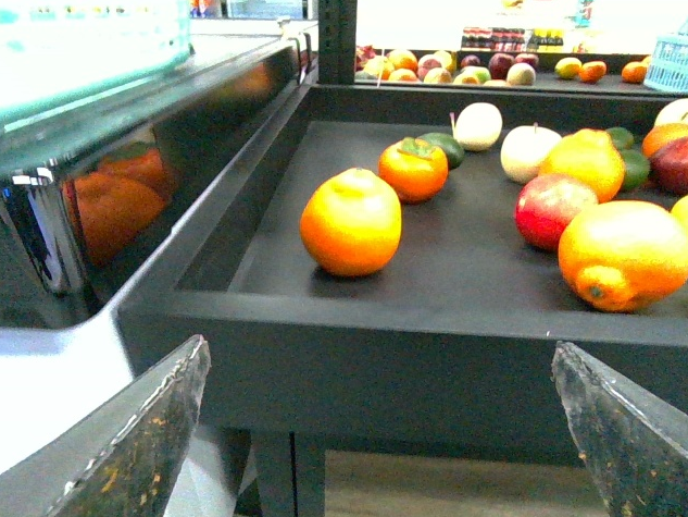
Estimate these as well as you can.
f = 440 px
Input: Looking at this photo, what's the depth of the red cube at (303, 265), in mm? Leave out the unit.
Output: Not in view
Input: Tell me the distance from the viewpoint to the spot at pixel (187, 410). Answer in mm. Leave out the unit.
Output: 89
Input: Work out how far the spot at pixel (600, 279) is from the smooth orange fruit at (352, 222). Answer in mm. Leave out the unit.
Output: 189
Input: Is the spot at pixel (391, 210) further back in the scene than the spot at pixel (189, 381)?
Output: Yes
